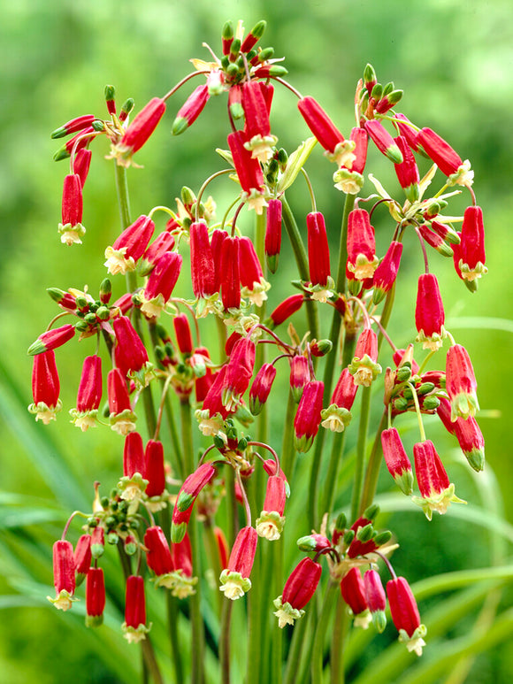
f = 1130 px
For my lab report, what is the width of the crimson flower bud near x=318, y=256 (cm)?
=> Around 0.8 centimetres, I'd say.
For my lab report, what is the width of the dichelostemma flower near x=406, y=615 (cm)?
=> Around 1.1 centimetres, I'd say.
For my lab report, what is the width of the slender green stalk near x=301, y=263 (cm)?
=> Around 0.4 centimetres, I'd say.
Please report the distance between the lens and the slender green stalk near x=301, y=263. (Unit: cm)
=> The slender green stalk near x=301, y=263 sits about 44.9 centimetres away.
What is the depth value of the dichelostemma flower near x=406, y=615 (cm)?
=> Maybe 44.9 centimetres.
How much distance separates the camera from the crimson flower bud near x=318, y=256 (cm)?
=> Roughly 43.1 centimetres.
